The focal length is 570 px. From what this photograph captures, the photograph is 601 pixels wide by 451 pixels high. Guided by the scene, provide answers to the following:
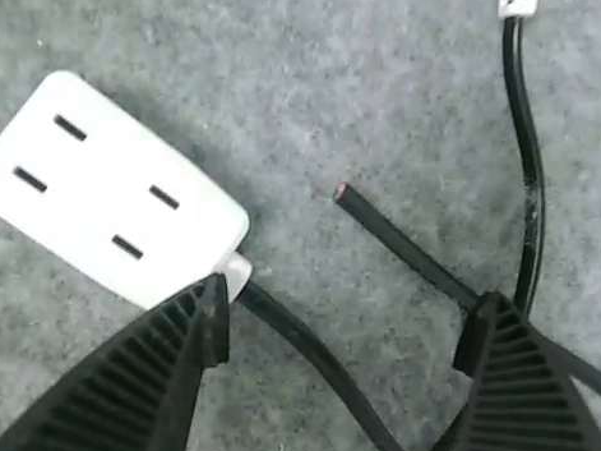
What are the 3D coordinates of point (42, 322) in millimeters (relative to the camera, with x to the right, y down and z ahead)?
(-57, 21, 126)

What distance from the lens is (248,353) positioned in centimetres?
13.9

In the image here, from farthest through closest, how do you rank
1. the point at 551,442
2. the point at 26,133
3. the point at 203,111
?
the point at 203,111 > the point at 26,133 > the point at 551,442

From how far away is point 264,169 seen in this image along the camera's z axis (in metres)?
0.136

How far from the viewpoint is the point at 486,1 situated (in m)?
0.148

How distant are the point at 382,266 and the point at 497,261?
0.105 feet

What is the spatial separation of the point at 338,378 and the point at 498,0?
10.4 centimetres

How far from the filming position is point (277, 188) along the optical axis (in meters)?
0.137

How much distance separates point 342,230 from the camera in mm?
142

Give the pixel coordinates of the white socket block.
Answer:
(102, 203)

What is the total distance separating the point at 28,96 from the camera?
121 millimetres

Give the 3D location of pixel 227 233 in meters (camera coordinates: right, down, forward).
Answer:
(-0.015, 0.002, 0.117)

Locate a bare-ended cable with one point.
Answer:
[402, 247]

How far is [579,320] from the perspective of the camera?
0.162 meters

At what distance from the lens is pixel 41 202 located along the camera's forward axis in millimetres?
105

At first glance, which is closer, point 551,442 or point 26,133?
point 551,442

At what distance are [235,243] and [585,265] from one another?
0.100 metres

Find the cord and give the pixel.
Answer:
[300,343]

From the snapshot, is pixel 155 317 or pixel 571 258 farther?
pixel 571 258

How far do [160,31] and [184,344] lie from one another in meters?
0.071
